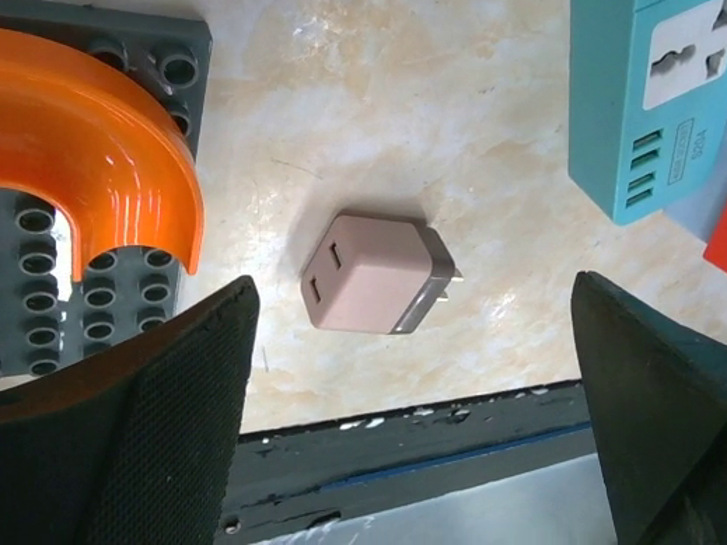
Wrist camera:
1. Would cropping away the left half of this picture keep the teal power strip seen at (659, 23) in view?
Options: no | yes
yes
2. Facing the same way as the lens, would the teal power strip be off to your right or left?
Options: right | left
right
